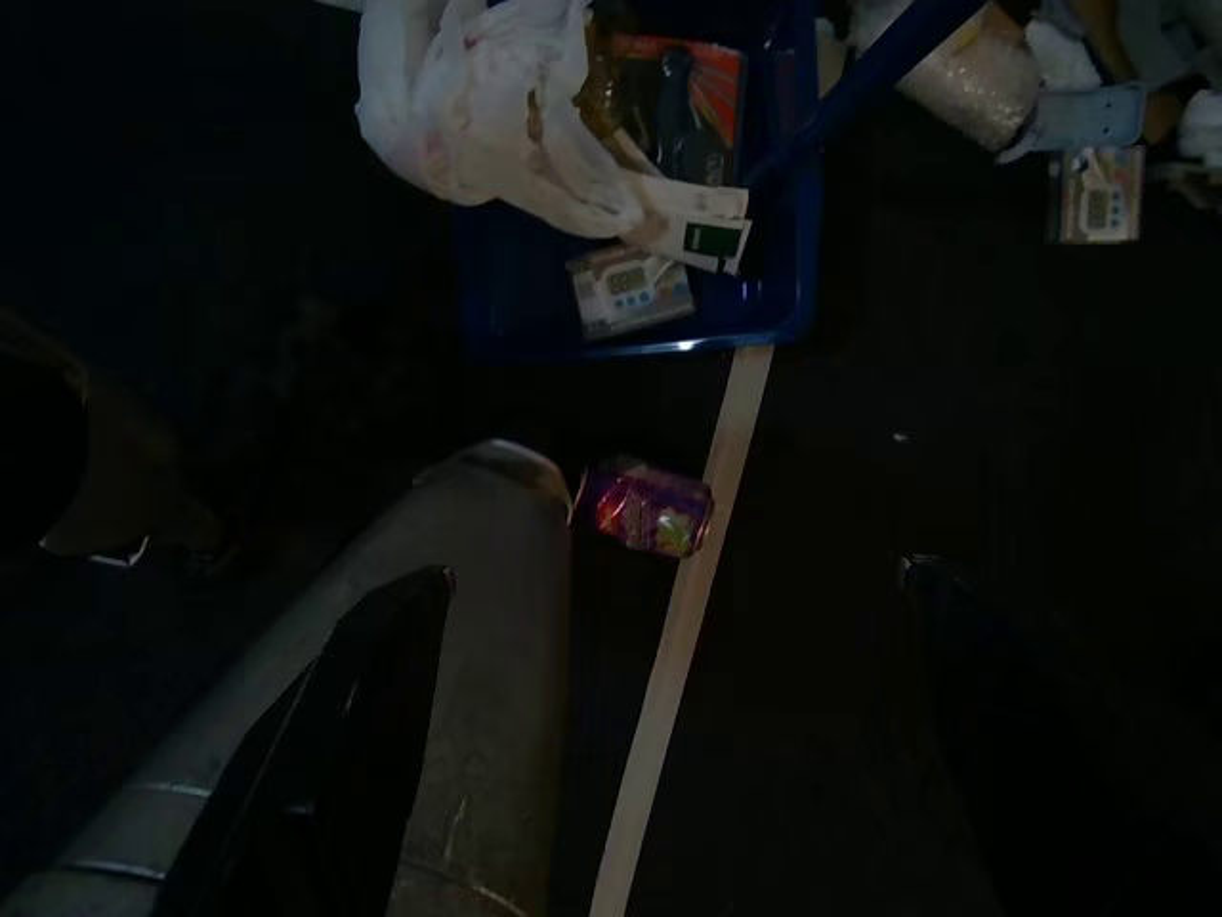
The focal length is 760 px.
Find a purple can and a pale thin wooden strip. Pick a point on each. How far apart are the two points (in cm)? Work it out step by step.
Purple can: pixel (652, 507), depth ~ 58.8 cm
Pale thin wooden strip: pixel (749, 373), depth ~ 62.9 cm
Gap across the image ~ 13.5 cm
Depth gap = 62.9 - 58.8 = 4.1 cm
Total distance = sqrt(gap across the image**2 + depth gap**2) = sqrt(13.5**2 + 4.1**2) = 14.1 cm
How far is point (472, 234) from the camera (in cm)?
64.1
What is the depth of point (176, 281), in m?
0.629
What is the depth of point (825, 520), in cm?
64.3
